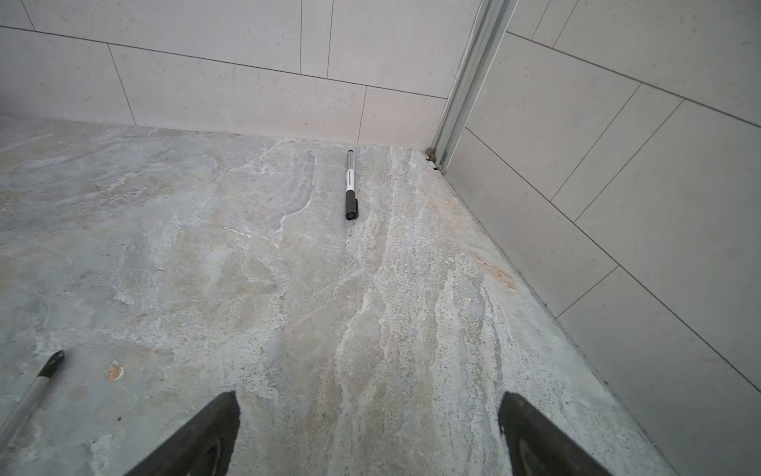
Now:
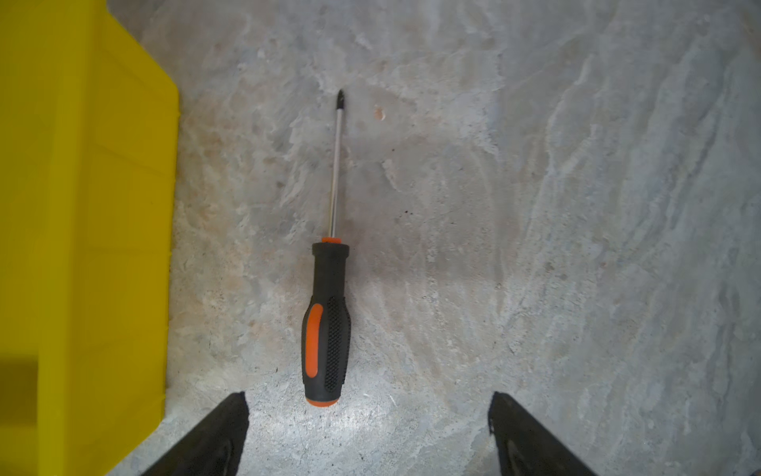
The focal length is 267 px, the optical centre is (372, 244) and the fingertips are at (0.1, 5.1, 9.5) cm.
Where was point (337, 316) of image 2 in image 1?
out of view
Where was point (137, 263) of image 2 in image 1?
out of view
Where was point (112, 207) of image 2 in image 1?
out of view
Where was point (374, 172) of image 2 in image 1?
[70, 462]
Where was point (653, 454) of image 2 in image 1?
out of view
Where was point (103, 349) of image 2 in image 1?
out of view
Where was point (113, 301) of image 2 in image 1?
out of view
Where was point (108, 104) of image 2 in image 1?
out of view
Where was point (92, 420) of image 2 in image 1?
out of view
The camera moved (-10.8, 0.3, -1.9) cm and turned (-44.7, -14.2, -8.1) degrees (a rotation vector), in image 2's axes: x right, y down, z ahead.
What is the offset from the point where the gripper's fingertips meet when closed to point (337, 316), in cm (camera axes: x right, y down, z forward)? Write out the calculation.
Same point in image 1: out of view, so can't triangulate
Depth ~ 16.4 cm
Right of the camera ~ -2.2 cm
Down from the camera ~ 4.1 cm
From the fingertips = (right, down, depth) - fingertips = (-2.2, 4.1, 16.4) - (0.1, 5.1, 9.5) = (-2.3, -1.0, 6.9) cm
Would the fingertips close on that exact spot? no
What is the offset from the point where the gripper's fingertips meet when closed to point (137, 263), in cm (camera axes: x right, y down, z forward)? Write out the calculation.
Same point in image 1: out of view, so can't triangulate
Depth ~ 15.1 cm
Right of the camera = (x - centre x) * depth / focal length = (137 - 372) * 15.1 / 267 = -13.3 cm
Down from the camera = (y - centre y) * depth / focal length = (263 - 244) * 15.1 / 267 = 1.1 cm
From the fingertips = (right, down, depth) - fingertips = (-13.3, 1.1, 15.1) - (0.1, 5.1, 9.5) = (-13.4, -4.0, 5.6) cm
Would the fingertips close on that exact spot? no
